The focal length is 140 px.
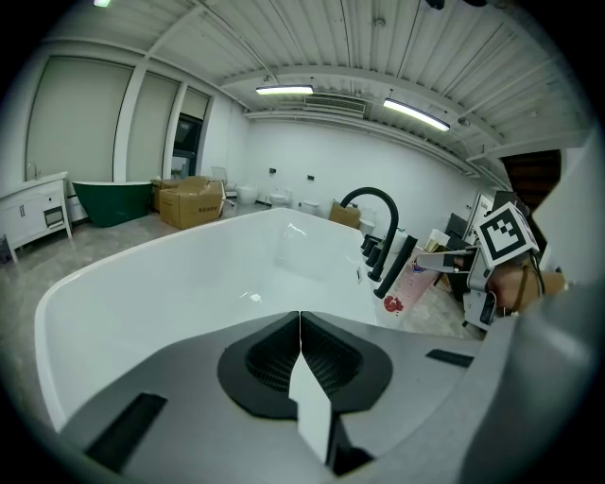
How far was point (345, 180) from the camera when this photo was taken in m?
3.309

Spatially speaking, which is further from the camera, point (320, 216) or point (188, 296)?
point (320, 216)

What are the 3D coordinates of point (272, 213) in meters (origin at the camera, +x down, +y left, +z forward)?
(-0.257, 0.206, 1.080)

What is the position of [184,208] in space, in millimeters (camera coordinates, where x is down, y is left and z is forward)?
(-482, 1450, 1497)

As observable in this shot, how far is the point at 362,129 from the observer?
8.856 feet

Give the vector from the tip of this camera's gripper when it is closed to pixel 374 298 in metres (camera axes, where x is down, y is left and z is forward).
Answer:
(0.094, -0.206, 0.255)

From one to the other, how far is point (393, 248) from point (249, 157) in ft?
15.440

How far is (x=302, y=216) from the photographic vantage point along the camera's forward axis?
1220mm

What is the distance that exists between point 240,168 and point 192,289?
4379 millimetres

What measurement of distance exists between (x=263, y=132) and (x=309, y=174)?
194.5 centimetres

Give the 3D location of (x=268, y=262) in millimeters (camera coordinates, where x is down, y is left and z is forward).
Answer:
(127, 238, 1106)

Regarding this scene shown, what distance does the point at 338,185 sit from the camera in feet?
11.170

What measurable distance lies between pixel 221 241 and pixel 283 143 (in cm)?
400.0

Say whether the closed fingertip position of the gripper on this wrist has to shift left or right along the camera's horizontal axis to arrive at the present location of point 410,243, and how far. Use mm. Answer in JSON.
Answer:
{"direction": "right", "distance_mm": 272}

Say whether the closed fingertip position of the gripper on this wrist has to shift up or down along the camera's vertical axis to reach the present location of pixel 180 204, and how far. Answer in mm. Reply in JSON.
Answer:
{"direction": "up", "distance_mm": 564}

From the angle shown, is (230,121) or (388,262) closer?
(388,262)

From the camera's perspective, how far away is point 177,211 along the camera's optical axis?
144.8cm

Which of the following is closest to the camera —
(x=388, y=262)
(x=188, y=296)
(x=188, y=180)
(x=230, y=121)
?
(x=188, y=296)

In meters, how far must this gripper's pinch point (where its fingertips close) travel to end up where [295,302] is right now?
0.845

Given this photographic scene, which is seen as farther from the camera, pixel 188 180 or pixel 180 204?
pixel 188 180

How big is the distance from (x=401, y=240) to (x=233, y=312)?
3.430m

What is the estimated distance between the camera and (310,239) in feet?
3.849

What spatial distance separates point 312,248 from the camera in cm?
116.9

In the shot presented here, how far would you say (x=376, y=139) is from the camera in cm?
273.7

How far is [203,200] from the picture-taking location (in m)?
1.746

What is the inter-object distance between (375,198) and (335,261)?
9.694 feet

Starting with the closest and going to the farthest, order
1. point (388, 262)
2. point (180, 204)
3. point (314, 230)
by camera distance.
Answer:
point (314, 230) → point (180, 204) → point (388, 262)
